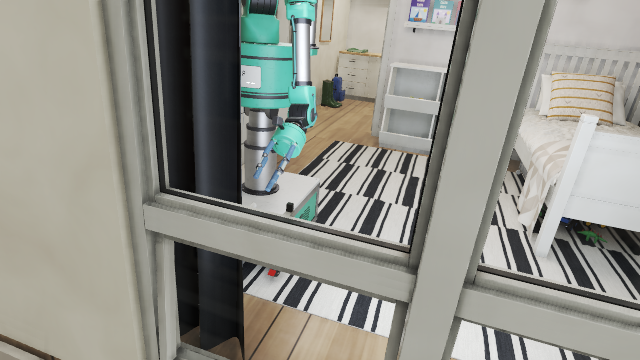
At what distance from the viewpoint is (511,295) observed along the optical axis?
72.6cm

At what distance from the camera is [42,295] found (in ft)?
3.84

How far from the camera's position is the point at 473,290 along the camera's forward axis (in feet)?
2.40

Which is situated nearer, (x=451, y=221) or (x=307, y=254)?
(x=451, y=221)

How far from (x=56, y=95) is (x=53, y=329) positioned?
0.81 m

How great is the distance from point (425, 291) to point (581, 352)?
1.036 ft

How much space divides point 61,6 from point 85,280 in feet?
2.39

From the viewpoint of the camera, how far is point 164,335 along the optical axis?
1099 millimetres

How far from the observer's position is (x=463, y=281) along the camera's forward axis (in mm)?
720

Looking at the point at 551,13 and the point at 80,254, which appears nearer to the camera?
the point at 551,13

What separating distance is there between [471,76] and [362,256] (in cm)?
42.0

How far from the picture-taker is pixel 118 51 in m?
0.80

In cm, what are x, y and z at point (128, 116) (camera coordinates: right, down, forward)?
(-43.9, -14.6, 85.4)

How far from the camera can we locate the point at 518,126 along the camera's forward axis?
623mm

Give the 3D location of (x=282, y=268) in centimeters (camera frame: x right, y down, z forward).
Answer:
(-9.1, 21.4, 90.0)

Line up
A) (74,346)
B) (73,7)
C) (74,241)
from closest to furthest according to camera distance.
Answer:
(73,7), (74,241), (74,346)

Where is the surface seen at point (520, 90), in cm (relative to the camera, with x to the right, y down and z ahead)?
(32.5, -14.5, 60.4)

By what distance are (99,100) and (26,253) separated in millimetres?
630

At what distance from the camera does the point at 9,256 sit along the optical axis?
1.15 meters

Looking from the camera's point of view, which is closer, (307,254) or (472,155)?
(472,155)

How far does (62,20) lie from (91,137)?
0.25 metres

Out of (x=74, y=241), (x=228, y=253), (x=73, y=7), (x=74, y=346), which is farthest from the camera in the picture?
(x=74, y=346)

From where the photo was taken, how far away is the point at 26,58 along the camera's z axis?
852mm
